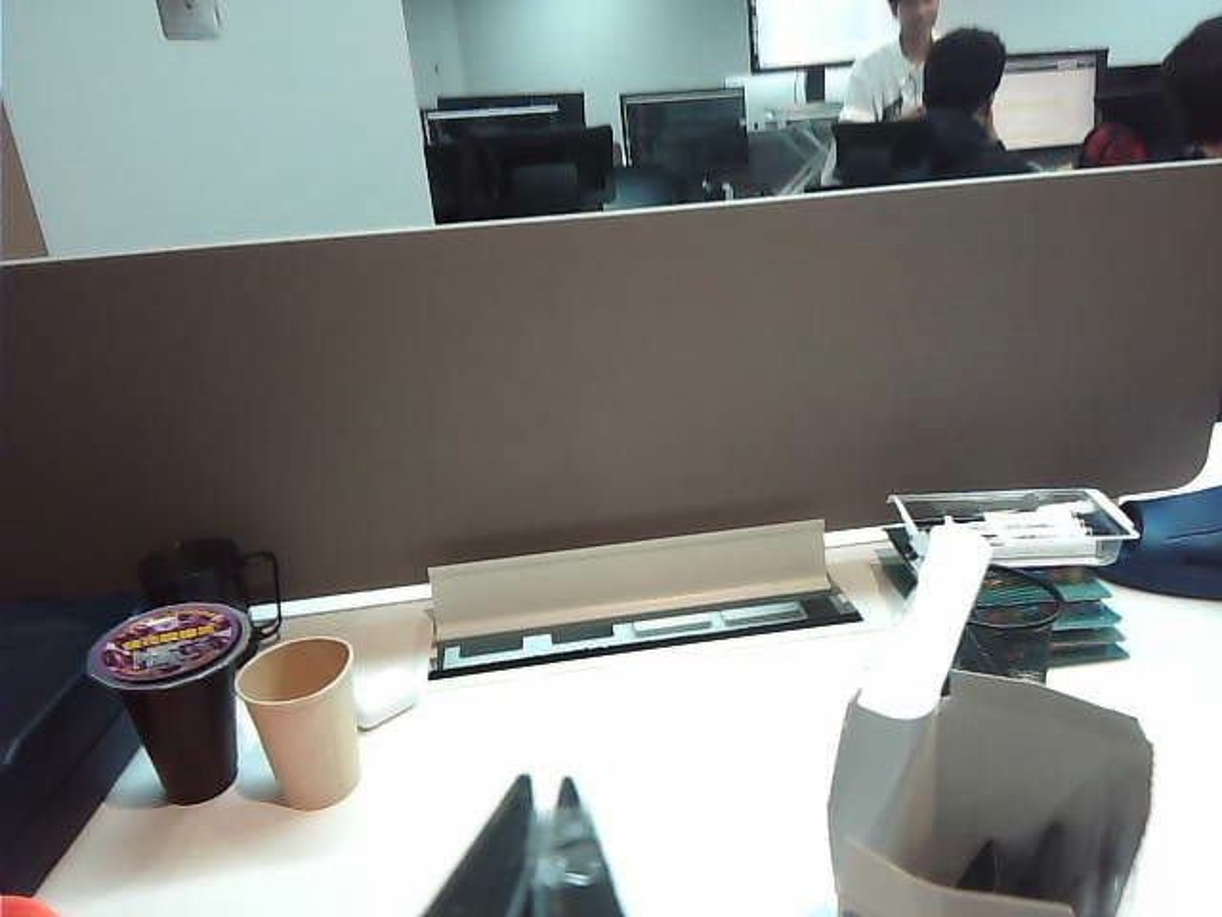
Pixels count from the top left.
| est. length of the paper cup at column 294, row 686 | 110mm |
